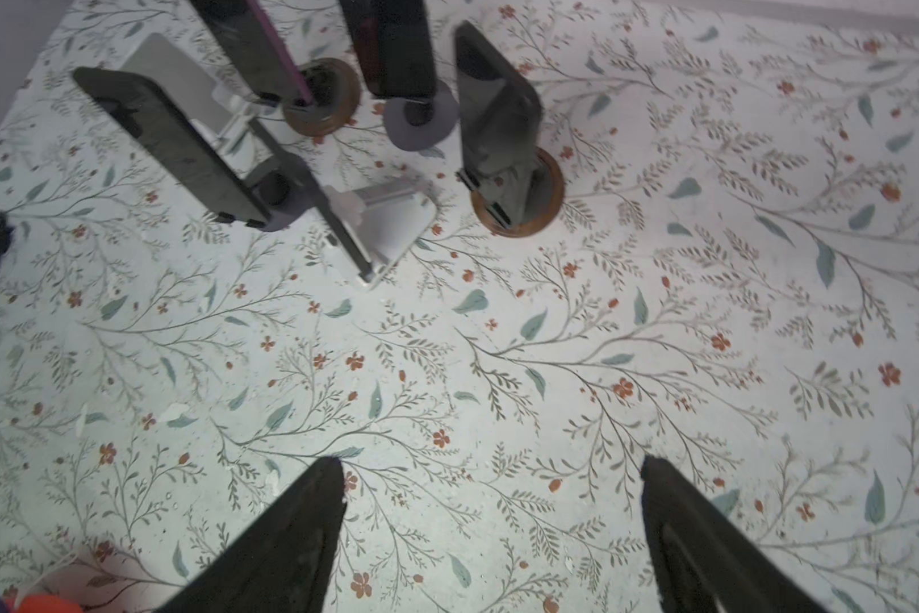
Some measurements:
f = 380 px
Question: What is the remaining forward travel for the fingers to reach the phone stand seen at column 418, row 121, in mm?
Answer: 367mm.

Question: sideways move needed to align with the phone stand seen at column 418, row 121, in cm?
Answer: Left by 7.4cm.

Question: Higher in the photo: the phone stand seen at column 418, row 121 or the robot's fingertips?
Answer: The phone stand seen at column 418, row 121.

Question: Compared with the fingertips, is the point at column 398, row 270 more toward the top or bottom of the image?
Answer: Top.

